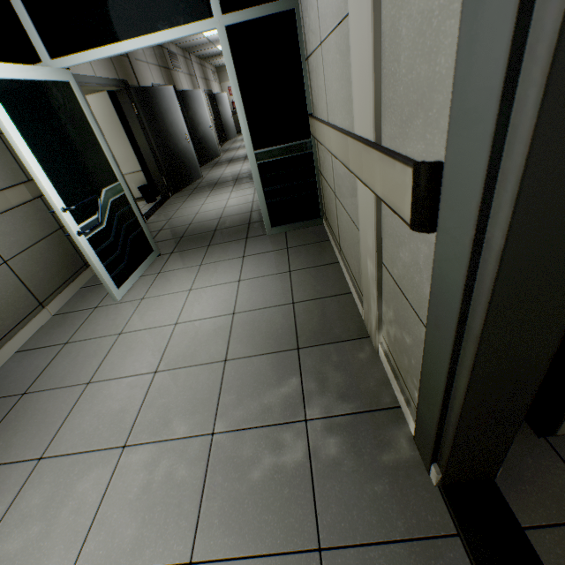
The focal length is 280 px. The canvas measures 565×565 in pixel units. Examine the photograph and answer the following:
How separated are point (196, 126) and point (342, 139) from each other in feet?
29.0

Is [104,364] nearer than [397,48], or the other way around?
[397,48]

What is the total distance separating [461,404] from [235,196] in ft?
16.9

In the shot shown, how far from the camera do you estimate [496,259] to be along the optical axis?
1.83 feet

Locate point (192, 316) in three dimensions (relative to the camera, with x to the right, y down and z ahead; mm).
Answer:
(-766, 290, 2414)

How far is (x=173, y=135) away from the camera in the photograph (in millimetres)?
6395

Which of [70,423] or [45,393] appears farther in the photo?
[45,393]

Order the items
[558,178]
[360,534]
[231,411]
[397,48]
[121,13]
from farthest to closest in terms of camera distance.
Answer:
[121,13]
[231,411]
[360,534]
[397,48]
[558,178]

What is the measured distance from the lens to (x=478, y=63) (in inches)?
18.9

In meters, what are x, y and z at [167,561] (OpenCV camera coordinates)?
(-0.45, 1.09, 1.10)

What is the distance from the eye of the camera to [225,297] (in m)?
2.56

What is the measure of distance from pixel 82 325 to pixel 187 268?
112 cm

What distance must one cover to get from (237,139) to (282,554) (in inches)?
627

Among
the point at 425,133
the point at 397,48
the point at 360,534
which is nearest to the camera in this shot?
the point at 425,133

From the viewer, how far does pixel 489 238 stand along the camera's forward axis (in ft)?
1.86

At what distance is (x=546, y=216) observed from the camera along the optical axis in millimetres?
504

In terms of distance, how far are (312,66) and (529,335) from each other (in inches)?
97.4

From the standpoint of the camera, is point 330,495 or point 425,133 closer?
point 425,133

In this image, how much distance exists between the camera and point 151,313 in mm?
2574

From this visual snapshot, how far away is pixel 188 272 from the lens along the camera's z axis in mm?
3117

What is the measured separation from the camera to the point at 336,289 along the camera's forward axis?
2.34 m

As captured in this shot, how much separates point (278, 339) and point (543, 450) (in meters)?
1.41

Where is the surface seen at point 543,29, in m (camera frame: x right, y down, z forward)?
(0.35, -0.34, 0.38)
